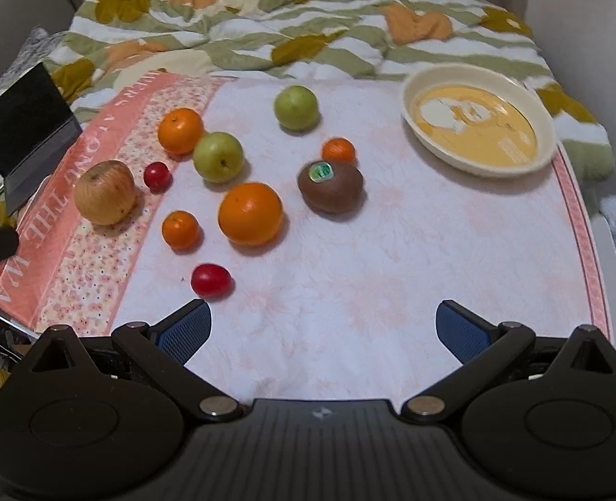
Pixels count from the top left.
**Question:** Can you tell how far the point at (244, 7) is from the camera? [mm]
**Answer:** approx. 968 mm

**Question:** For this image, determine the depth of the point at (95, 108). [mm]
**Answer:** approx. 788 mm

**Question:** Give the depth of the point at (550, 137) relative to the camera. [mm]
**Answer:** approx. 334 mm

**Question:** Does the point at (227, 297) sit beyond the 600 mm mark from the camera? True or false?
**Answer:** false

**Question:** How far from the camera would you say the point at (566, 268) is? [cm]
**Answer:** approx. 28.2 cm

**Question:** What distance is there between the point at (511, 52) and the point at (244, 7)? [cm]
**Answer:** approx. 85.8 cm

